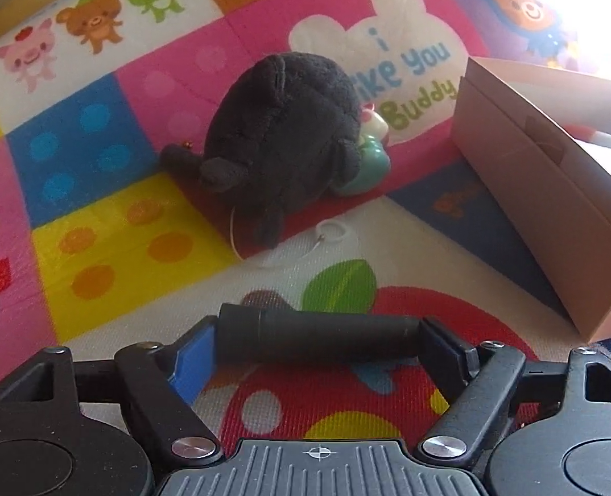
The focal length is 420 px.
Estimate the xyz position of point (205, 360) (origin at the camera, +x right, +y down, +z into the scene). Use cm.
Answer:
(-3.1, 3.5, 12.6)

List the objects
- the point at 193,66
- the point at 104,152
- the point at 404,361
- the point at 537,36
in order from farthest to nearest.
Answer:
the point at 537,36
the point at 193,66
the point at 104,152
the point at 404,361

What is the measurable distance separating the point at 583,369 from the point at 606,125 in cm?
31.9

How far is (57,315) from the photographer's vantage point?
6.81 inches

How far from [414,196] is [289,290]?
107mm

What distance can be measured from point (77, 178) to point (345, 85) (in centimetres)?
18.1

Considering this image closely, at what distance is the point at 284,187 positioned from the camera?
19.7 cm

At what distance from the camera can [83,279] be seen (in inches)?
7.53

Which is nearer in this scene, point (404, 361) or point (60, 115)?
point (404, 361)

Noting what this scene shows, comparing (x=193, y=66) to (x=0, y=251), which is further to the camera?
(x=193, y=66)

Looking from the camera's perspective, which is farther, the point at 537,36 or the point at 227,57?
the point at 537,36

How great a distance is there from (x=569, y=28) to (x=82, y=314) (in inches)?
19.55

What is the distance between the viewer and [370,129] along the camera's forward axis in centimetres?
23.9

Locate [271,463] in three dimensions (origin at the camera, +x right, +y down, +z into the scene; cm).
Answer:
(-0.5, 3.3, 5.9)

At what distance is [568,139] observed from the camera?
16.9 cm

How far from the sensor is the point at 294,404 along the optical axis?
14.7 cm

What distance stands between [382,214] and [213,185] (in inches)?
3.95

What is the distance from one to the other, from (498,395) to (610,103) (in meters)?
0.339

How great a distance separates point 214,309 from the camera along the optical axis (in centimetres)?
18.2

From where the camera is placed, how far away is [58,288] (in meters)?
0.187

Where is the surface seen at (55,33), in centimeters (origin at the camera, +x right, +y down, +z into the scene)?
(-20.4, -16.8, 26.8)

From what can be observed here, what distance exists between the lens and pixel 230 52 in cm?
29.2

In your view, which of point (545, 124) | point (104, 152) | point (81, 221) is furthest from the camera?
point (104, 152)
